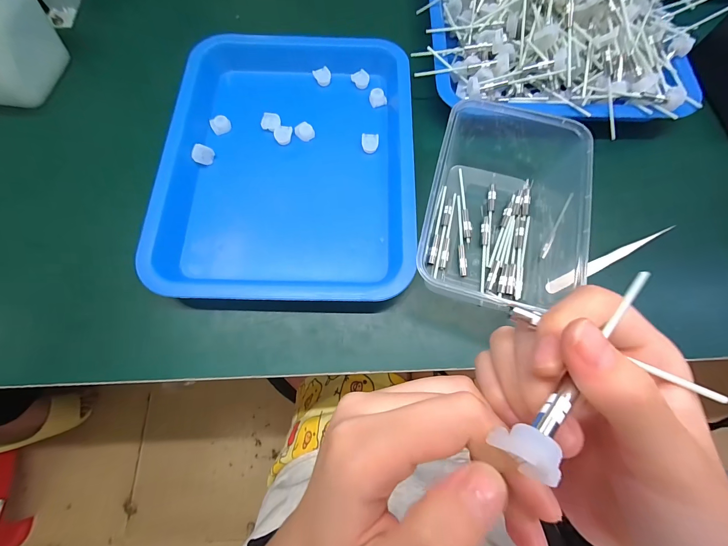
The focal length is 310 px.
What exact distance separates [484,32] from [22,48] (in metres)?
0.452

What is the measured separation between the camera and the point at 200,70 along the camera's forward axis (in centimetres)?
30.7

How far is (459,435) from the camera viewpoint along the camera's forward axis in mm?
100

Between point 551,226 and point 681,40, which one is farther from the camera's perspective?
point 681,40

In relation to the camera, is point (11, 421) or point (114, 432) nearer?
point (11, 421)

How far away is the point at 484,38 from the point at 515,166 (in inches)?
5.03

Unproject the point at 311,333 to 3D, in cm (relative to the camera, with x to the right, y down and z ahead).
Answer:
(-4.3, 5.0, 25.5)

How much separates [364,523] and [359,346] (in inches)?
6.08

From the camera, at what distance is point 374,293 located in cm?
23.8

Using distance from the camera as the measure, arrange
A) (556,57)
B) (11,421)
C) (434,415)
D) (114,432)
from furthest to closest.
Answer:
1. (114,432)
2. (11,421)
3. (556,57)
4. (434,415)

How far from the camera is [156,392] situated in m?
0.943

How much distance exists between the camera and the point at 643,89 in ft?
0.964

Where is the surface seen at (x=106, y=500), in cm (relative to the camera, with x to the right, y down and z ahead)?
(-69.2, 61.2, 83.3)

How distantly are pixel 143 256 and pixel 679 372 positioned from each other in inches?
12.79

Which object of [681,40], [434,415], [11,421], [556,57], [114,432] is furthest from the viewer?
[114,432]

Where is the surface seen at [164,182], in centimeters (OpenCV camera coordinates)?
(-17.4, -7.9, 27.1)

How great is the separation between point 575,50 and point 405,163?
0.195 meters

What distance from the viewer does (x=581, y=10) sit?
0.284 meters

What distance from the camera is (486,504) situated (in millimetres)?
86

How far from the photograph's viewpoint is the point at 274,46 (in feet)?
1.091

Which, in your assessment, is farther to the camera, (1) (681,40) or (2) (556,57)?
(1) (681,40)

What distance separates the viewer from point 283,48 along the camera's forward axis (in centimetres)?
33.4

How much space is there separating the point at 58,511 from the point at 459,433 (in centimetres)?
124.8
